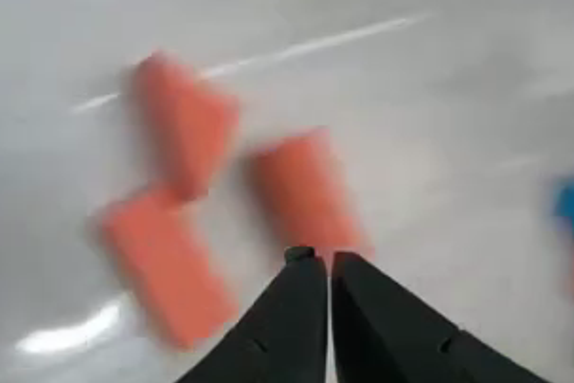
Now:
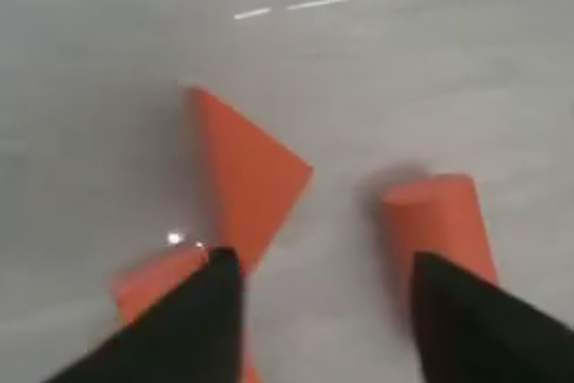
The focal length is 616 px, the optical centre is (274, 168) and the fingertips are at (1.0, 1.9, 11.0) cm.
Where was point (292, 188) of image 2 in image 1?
[226, 129]
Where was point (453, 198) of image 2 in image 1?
[315, 145]
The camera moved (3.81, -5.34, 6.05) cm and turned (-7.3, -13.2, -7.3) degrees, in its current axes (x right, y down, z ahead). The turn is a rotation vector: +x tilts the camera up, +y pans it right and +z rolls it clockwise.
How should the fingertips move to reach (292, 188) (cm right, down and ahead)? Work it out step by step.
Match in image 1: (226, 129)
Lens distortion: small
Without the rotation = (226, 129) rotated by (7.3, 13.2, 7.3) degrees = (380, 51)
Shift in y = 51 - 188 = -137 px
Pixels from centre = 51 - 168 = -117 px
Depth = (focal length * move down - pixels from centre * move ahead) / shift = (616 * (-5.34) - (-117) * 6.05) / (-137) = (-3289.44 - (-707.85)) / (-137) = -2581.59 / (-137) = 18.8 cm
Right of the camera = (x - centre x) * depth / focal length = (292 - 274) * 18.8 / 616 = 0.5 cm
Down from the camera = (y - centre y) * depth / focal length = (188 - 168) * 18.8 / 616 = 0.6 cm
Offset = (right, down, depth) - fingertips = (0.5, 0.6, 18.8) - (1.0, 1.9, 11.0) = (-0.5, -1.3, 7.8) cm
Between the fingers? no
